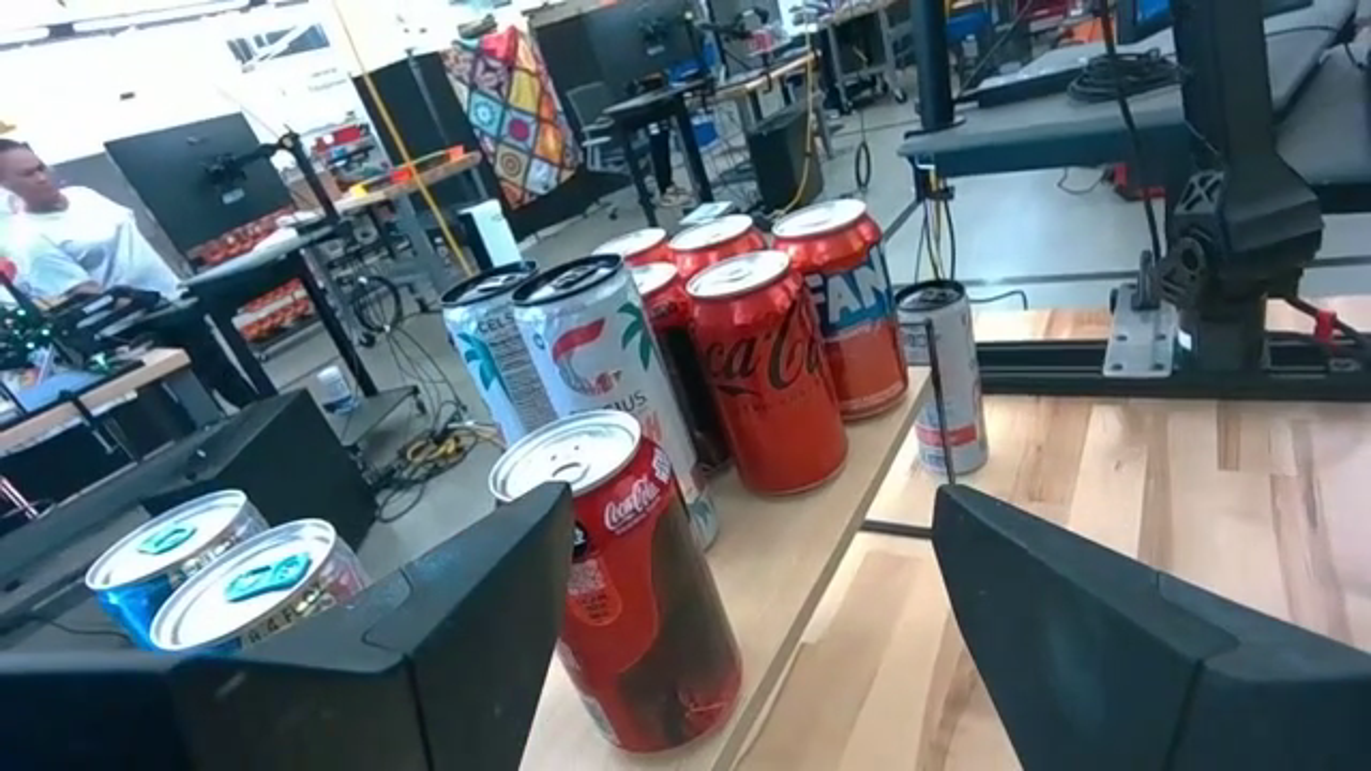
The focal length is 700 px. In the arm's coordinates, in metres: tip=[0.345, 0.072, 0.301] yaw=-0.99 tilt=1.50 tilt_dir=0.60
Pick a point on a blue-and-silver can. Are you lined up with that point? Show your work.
Blue-and-silver can: at (292, 575)
Where the gripper would land if lowered vertically: below the image
Error right in the image ≈ -0.139 m
Error up in the image ≈ 0.066 m
Image right, in the arm's axes = (cos(yaw), sin(yaw)) = (cos(-0.99), sin(-0.99)) = (0.549, -0.836)
Image up, in the arm's axes = (-sin(yaw), cos(yaw)) = (0.836, 0.549)
Move = error right × image right + error up × image up = -0.139 × (0.549, -0.836) + 0.066 × (0.836, 0.549) = (-0.021, 0.152) m
New position = tip + move = (0.345, 0.072) + (-0.021, 0.152) = (0.324, 0.224) m
Length of the move = √((-0.021)² + 0.152²) = 0.153 m
Lined up (within 0.02 m)? 0.153 ≥ 0.02, so no
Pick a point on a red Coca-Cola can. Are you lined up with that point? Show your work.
Red Coca-Cola can: at (759, 345)
Where the gripper would land if lowered vertically: below the image
Error right in the image ≈ 0.006 m
Error up in the image ≈ 0.226 m
Image right, in the arm's axes = (cos(yaw), sin(yaw)) = (cos(-0.99), sin(-0.99)) = (0.549, -0.836)
Image up, in the arm's axes = (-sin(yaw), cos(yaw)) = (0.836, 0.549)
Move = error right × image right + error up × image up = 0.006 × (0.549, -0.836) + 0.226 × (0.836, 0.549) = (0.192, 0.119) m
New position = tip + move = (0.345, 0.072) + (0.192, 0.119) = (0.537, 0.191) m
Length of the move = √(0.192² + 0.119²) = 0.226 m
Lined up (within 0.02 m)? 0.226 ≥ 0.02, so no
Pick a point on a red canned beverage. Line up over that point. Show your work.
Red canned beverage: at (825, 234)
Where the gripper would land if lowered vertically: below the image
Error right in the image ≈ 0.056 m
Error up in the image ≈ 0.291 m
Image right, in the arm's axes = (cos(yaw), sin(yaw)) = (cos(-0.99), sin(-0.99)) = (0.549, -0.836)
Image up, in the arm's axes = (-sin(yaw), cos(yaw)) = (0.836, 0.549)
Move = error right × image right + error up × image up = 0.056 × (0.549, -0.836) + 0.291 × (0.836, 0.549) = (0.274, 0.113) m
New position = tip + move = (0.345, 0.072) + (0.274, 0.113) = (0.619, 0.185) m
Length of the move = √(0.274² + 0.113²) = 0.296 m
Lined up before the move (within 0.02 m)? 0.296 ≥ 0.02, so no
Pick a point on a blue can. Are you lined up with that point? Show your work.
Blue can: at (163, 553)
Where the gripper would land if lowered vertically: below the image
Error right in the image ≈ -0.208 m
Error up in the image ≈ 0.099 m
Image right, in the arm's axes = (cos(yaw), sin(yaw)) = (cos(-0.99), sin(-0.99)) = (0.549, -0.836)
Image up, in the arm's axes = (-sin(yaw), cos(yaw)) = (0.836, 0.549)
Move = error right × image right + error up × image up = -0.208 × (0.549, -0.836) + 0.099 × (0.836, 0.549) = (-0.031, 0.228) m
New position = tip + move = (0.345, 0.072) + (-0.031, 0.228) = (0.314, 0.300) m
Length of the move = √((-0.031)² + 0.228²) = 0.230 m
Lined up (within 0.02 m)? 0.230 ≥ 0.02, so no
